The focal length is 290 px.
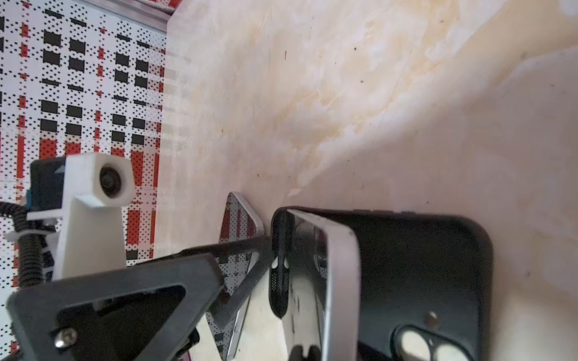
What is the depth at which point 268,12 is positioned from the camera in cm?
26.4

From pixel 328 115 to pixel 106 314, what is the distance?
0.507ft

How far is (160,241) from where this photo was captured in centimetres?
54.8

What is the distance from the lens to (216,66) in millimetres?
363

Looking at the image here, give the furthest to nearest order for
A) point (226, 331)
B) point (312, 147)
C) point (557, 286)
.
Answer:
point (226, 331) → point (312, 147) → point (557, 286)

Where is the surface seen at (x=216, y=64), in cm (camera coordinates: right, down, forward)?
(-8.4, -12.9, 36.3)

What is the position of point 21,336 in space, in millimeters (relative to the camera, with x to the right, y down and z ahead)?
(-102, 57, 117)

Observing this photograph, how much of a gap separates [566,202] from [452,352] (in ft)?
0.21

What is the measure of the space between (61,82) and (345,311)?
678mm

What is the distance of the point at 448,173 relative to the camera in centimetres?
11.7

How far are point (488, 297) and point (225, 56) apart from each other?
332 mm

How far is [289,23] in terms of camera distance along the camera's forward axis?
23.4 cm

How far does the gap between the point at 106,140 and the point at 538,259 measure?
2.234 feet

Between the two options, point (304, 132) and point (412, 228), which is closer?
point (412, 228)

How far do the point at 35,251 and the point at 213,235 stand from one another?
0.17m

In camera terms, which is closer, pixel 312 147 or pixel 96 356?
pixel 96 356

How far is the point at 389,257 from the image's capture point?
5.00 inches

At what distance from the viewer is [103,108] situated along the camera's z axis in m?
0.60

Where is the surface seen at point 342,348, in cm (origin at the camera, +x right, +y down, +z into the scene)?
(1.2, 3.4, 5.9)

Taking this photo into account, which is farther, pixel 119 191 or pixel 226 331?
pixel 226 331

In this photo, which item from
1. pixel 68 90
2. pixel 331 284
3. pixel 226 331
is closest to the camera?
pixel 331 284

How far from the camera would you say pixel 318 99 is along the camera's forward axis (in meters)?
0.20

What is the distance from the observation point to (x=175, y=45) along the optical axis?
0.53 meters
